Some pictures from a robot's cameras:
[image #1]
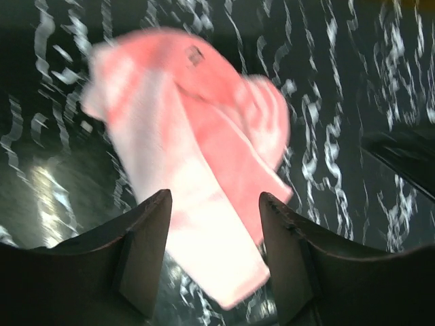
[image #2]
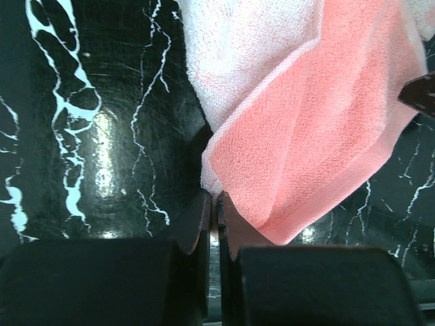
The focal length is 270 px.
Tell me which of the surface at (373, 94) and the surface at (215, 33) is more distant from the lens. The surface at (373, 94).
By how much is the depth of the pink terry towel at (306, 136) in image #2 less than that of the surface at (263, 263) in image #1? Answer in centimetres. 15.2 centimetres.
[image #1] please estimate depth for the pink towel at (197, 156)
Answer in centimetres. 26.5 centimetres.
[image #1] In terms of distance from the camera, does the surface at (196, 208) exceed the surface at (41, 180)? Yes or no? Yes.
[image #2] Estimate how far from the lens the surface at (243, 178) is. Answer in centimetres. 15.8 centimetres.
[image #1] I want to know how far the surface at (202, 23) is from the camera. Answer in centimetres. 28.3 centimetres.
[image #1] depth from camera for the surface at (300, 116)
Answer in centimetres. 33.7 centimetres.
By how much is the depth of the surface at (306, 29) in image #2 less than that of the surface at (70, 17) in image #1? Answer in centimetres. 8.2 centimetres.
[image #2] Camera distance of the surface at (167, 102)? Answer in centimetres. 16.3 centimetres.
